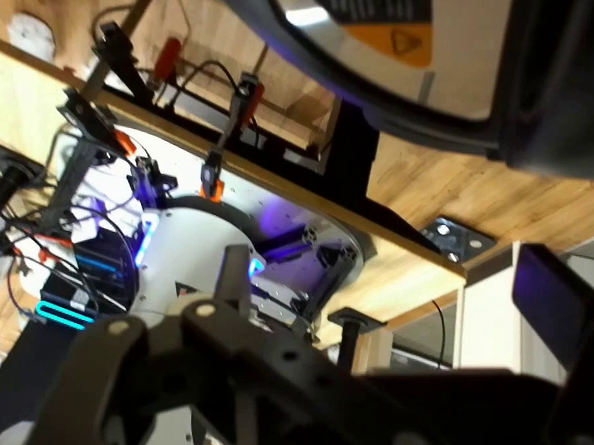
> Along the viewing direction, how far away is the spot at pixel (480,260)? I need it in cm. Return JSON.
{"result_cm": 217.1}
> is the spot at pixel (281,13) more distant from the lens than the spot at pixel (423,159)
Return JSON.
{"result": false}
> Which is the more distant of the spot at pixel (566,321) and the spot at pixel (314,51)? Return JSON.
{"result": "spot at pixel (314,51)"}
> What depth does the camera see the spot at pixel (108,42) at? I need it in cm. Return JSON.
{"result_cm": 58.7}
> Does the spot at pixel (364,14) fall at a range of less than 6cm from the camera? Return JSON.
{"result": false}
